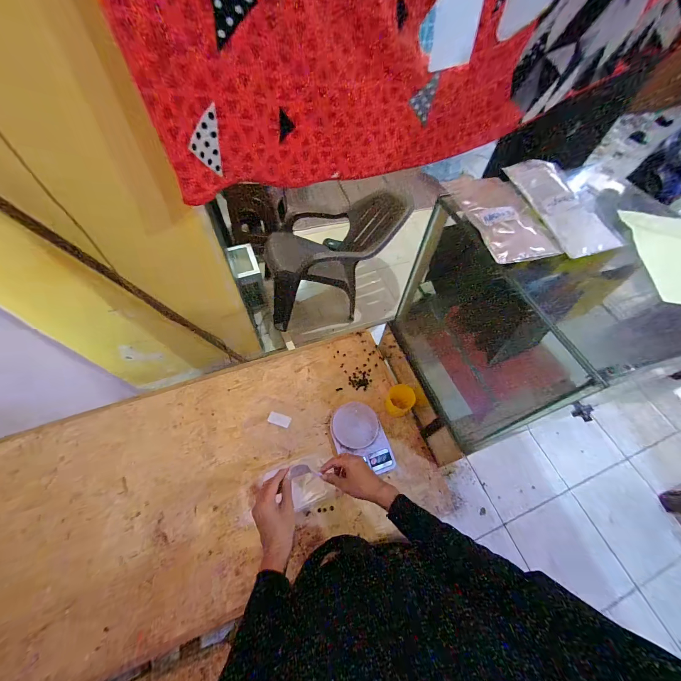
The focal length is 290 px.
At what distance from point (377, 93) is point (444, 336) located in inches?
28.48

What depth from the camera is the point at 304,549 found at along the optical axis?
2.184 ft

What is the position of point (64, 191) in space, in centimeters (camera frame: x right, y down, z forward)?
(-63.2, -34.2, 65.9)

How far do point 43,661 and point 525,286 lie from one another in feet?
3.868

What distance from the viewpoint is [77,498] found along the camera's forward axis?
27.64 inches

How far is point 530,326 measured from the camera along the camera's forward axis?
1.798 feet

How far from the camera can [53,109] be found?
0.580m

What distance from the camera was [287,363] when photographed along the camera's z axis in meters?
0.905

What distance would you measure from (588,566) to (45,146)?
234.7 centimetres

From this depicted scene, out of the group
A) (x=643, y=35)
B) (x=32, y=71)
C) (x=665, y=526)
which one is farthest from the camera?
(x=665, y=526)

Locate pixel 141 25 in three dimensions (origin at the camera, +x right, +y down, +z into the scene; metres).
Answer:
(-0.346, -0.547, 0.499)

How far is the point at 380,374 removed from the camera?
2.947ft

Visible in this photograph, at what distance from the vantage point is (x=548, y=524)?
1402 millimetres

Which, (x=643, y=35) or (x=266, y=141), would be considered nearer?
(x=266, y=141)

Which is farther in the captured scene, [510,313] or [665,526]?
[665,526]

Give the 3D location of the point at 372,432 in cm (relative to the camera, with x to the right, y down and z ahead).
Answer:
(8.6, 25.1, 78.0)

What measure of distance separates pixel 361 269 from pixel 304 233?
2.264 feet

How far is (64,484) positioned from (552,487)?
1.920 metres

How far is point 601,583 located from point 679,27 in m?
2.195

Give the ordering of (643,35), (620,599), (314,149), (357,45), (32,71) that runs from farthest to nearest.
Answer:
(620,599), (643,35), (314,149), (357,45), (32,71)

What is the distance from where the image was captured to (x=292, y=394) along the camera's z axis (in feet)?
2.798

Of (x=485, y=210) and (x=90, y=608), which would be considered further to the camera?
(x=90, y=608)

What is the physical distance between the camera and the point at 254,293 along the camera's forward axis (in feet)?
5.496
